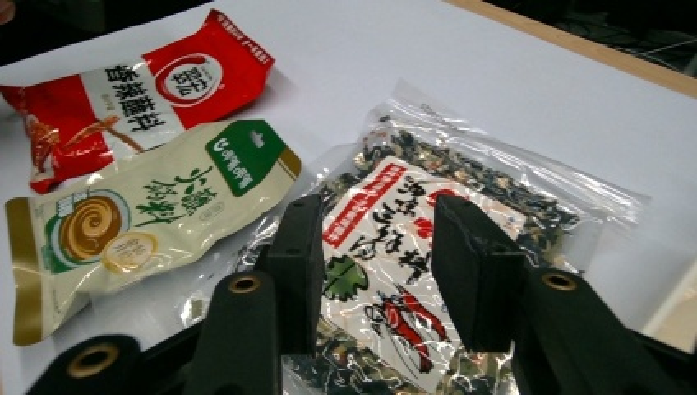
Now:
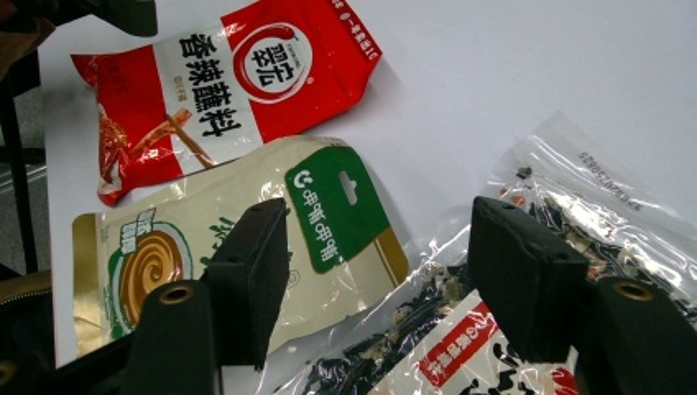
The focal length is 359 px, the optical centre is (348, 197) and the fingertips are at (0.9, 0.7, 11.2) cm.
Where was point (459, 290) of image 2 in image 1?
[345, 187]
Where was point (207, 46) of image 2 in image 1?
[131, 74]
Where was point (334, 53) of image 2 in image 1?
[239, 66]
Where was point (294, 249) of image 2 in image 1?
[217, 189]
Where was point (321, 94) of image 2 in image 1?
[231, 93]
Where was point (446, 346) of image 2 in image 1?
[340, 220]
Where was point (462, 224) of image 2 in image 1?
[345, 156]
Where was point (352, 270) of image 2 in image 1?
[263, 185]
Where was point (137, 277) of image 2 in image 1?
[76, 228]
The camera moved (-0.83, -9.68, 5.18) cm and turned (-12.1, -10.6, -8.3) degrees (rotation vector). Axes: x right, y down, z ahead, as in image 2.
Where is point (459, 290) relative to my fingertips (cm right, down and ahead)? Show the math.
In image 1: (345, 187)
Lens distortion: small
With the camera's turn undone = (345, 187) rotated by (12.1, 10.6, 8.3) degrees = (420, 113)
Disparity in y = 113 - 290 = -177 px
Pixels from centre = 113 - 197 = -84 px
Depth = (focal length * move down - pixels from centre * move ahead) / disparity = (359 * (-9.68) - (-84) * 5.18) / (-177) = (-3475.12 - (-435.12)) / (-177) = -3040 / (-177) = 17.2 cm
Right of the camera = (x - centre x) * depth / focal length = (459 - 348) * 17.2 / 359 = 5.3 cm
Down from the camera = (y - centre y) * depth / focal length = (290 - 197) * 17.2 / 359 = 4.5 cm
Offset = (right, down, depth) - fingertips = (5.3, 4.5, 17.2) - (0.9, 0.7, 11.2) = (4.4, 3.8, 6.0) cm
Would closing now pinch that exact spot? no
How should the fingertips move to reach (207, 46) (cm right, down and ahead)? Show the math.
In image 1: (131, 74)
Lens distortion: small
With the camera's turn undone = (131, 74) rotated by (12.1, 10.6, 8.3) degrees = (221, -30)
Disparity in y = -30 - 46 = -76 px
Pixels from centre = -30 - 197 = -227 px
Depth = (focal length * move down - pixels from centre * move ahead) / disparity = (359 * (-9.68) - (-227) * 5.18) / (-76) = (-3475.12 - (-1175.86)) / (-76) = -2299.26 / (-76) = 30.3 cm
Right of the camera = (x - centre x) * depth / focal length = (207 - 348) * 30.3 / 359 = -11.9 cm
Down from the camera = (y - centre y) * depth / focal length = (46 - 197) * 30.3 / 359 = -12.7 cm
Offset = (right, down, depth) - fingertips = (-11.9, -12.7, 30.3) - (0.9, 0.7, 11.2) = (-12.8, -13.4, 19.1) cm
Would closing now pinch that exact spot? no
